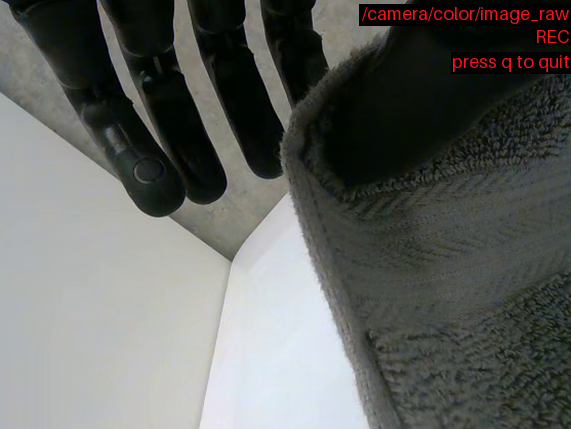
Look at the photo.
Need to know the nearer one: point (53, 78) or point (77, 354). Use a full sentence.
Of point (53, 78) and point (77, 354), nearest the camera position is point (77, 354).
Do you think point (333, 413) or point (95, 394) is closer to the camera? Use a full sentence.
Comparing how far point (333, 413) and point (95, 394) are from the camera, the nearer is point (333, 413).
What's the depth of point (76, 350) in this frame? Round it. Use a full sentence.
From where the picture was taken, point (76, 350) is about 38 centimeters away.
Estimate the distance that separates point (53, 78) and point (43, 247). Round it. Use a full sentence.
A straight line from point (53, 78) to point (43, 247) would be 32 centimeters long.
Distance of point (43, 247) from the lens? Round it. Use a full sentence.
The camera sees point (43, 247) at a depth of 44 centimeters.
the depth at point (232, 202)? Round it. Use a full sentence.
In this image, the depth of point (232, 202) is roughly 70 centimeters.
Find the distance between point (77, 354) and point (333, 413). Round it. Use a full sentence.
The distance separating point (77, 354) and point (333, 413) is roughly 26 centimeters.
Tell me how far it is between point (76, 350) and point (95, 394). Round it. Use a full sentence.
The segment joining point (76, 350) and point (95, 394) has a length of 5 centimeters.
